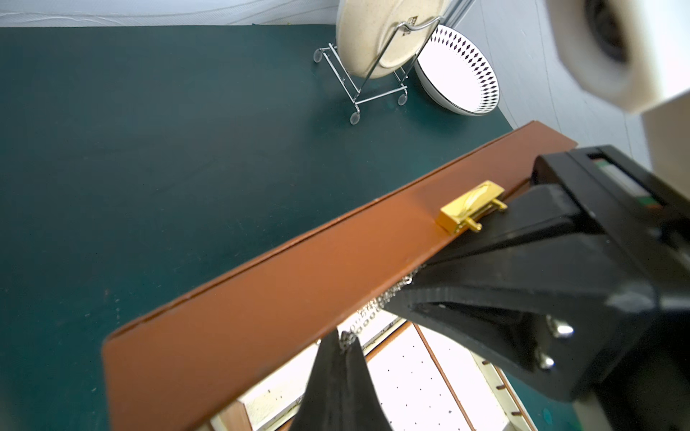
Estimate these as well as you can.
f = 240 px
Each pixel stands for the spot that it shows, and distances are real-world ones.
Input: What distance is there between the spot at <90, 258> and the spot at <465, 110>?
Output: 21.2 inches
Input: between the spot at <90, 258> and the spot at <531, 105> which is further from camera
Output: The spot at <531, 105>
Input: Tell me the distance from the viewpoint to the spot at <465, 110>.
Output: 17.0 inches
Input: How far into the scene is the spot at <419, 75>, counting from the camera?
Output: 17.6 inches
